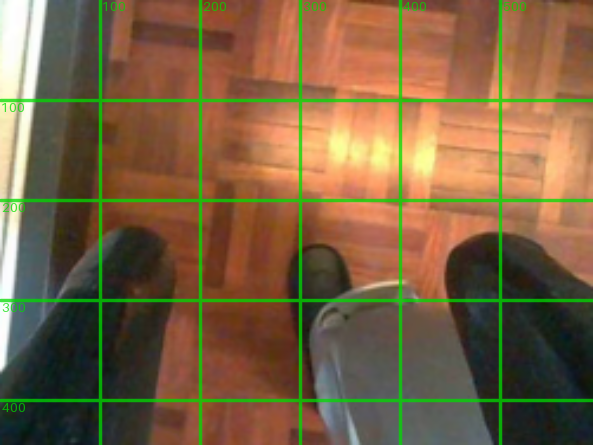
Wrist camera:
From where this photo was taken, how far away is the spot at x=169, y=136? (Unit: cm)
64.3
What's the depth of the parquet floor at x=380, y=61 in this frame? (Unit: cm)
64.3
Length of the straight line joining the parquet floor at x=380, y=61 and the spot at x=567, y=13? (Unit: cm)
21.3
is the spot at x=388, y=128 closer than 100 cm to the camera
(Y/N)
Y
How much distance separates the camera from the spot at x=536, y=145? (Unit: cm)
64.7
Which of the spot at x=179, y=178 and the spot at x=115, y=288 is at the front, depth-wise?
spot at x=115, y=288
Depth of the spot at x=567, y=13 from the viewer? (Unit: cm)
63.9
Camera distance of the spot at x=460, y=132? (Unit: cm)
64.5
